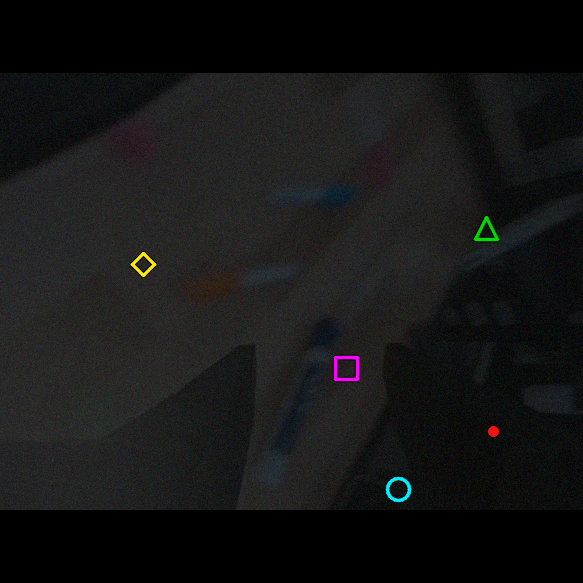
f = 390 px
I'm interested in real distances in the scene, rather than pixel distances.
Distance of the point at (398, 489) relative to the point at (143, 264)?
Roughly 23.1 centimetres
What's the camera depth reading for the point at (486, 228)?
Roughly 52.3 centimetres
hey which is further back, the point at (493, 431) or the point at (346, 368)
The point at (346, 368)
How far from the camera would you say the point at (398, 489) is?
Roughly 27.8 centimetres
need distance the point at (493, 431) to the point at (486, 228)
Roughly 52.4 centimetres
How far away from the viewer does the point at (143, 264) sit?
Roughly 20.9 centimetres
